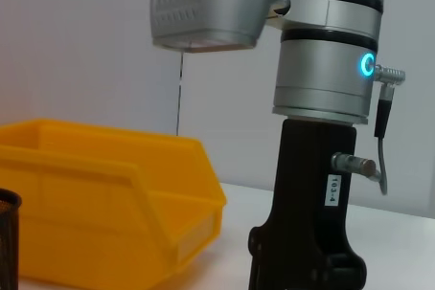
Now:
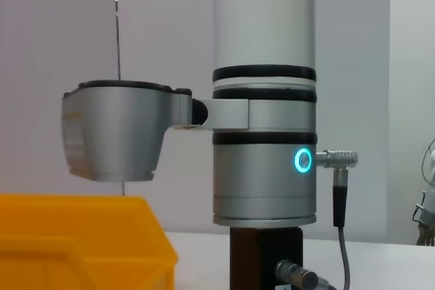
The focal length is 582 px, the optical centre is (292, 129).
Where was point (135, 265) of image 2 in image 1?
[187, 202]
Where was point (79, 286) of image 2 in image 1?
[138, 210]
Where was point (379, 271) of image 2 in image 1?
[417, 240]
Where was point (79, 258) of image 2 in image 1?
[140, 184]
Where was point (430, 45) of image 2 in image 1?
out of view
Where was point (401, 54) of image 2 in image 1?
out of view
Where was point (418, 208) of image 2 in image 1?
out of view
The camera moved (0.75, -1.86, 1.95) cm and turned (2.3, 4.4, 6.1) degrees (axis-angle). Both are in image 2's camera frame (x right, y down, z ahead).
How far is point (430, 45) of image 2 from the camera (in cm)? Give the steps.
In image 1: out of view, so can't triangulate
Depth ≈ 246.5 cm
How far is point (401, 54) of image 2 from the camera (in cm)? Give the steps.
In image 1: out of view, so can't triangulate
Depth ≈ 248.7 cm
